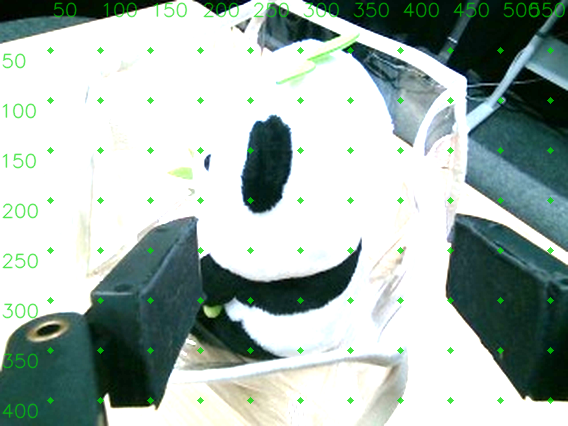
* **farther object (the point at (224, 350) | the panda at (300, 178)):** point at (224, 350)
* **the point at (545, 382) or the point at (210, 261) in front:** point at (545, 382)
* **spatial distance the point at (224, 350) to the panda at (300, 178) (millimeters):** 176
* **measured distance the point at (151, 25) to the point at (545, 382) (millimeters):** 640
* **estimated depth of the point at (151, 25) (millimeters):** 573
